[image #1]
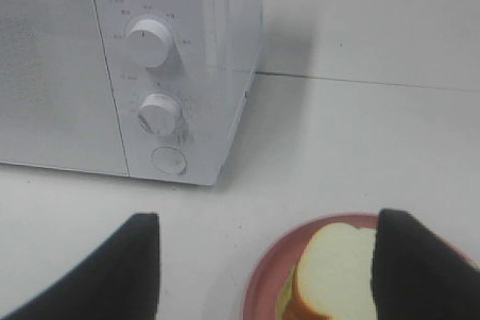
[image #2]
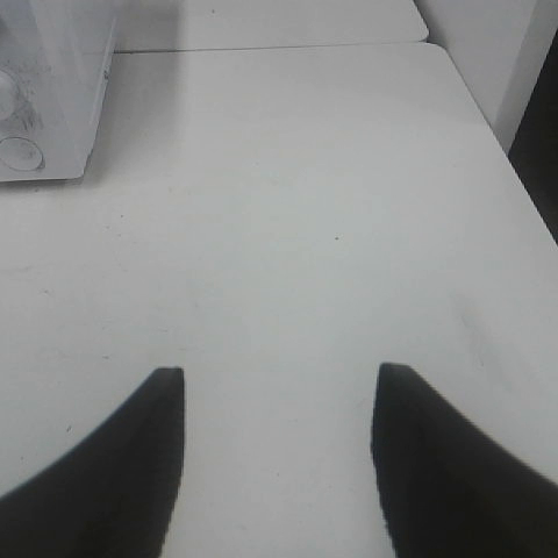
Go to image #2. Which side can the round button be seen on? left
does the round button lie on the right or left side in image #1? left
